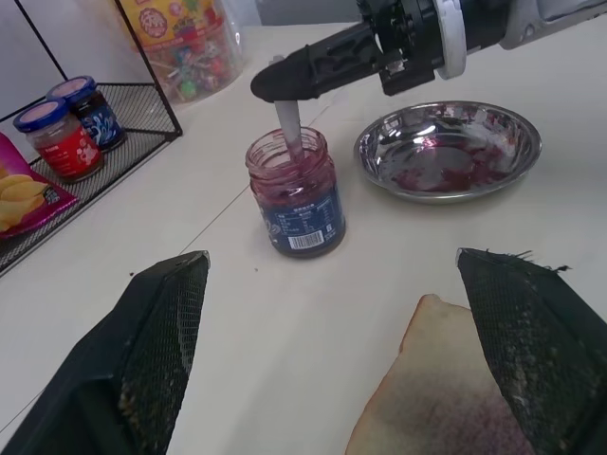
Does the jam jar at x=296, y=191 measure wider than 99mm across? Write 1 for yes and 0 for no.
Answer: 0
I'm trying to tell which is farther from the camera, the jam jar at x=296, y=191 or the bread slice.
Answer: jam jar
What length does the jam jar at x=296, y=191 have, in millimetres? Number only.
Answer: 87
